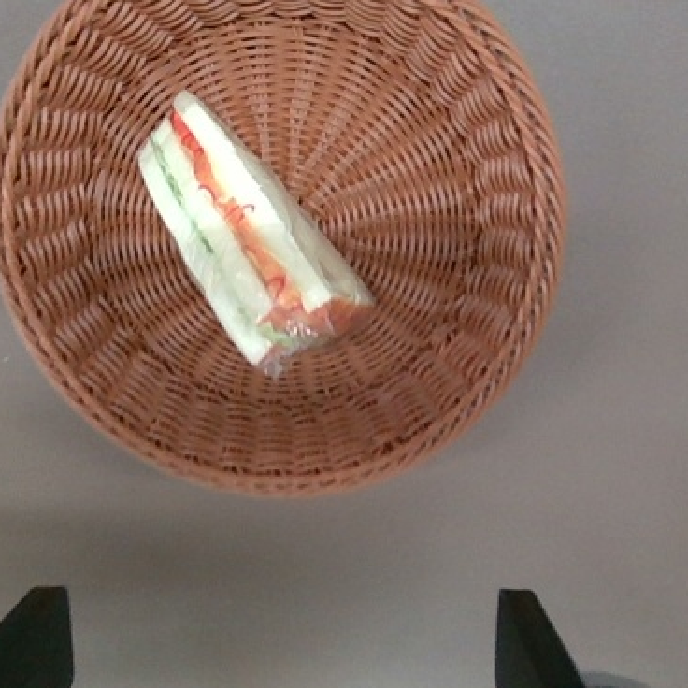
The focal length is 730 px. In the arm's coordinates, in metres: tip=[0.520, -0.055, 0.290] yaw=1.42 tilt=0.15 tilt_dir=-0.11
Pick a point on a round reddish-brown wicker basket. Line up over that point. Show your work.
Round reddish-brown wicker basket: at (344, 57)
Going straight down, the gripper lands at: (316, 304)
Error right in the image ≈ 0.018 m
Error up in the image ≈ 0.135 m
Image right, in the arm's axes = (cos(yaw), sin(yaw)) = (cos(1.42), sin(1.42)) = (0.150, 0.989)
Image up, in the arm's axes = (-sin(yaw), cos(yaw)) = (-0.989, 0.150)
Move = error right × image right + error up × image up = 0.018 × (0.150, 0.989) + 0.135 × (-0.989, 0.150) = (-0.131, 0.038) m
New position = tip + move = (0.520, -0.055) + (-0.131, 0.038) = (0.389, -0.017) m
Length of the move = √((-0.131)² + 0.038²) = 0.136 m
Lined up before the move (within 0.02 m)? 0.136 ≥ 0.02, so no
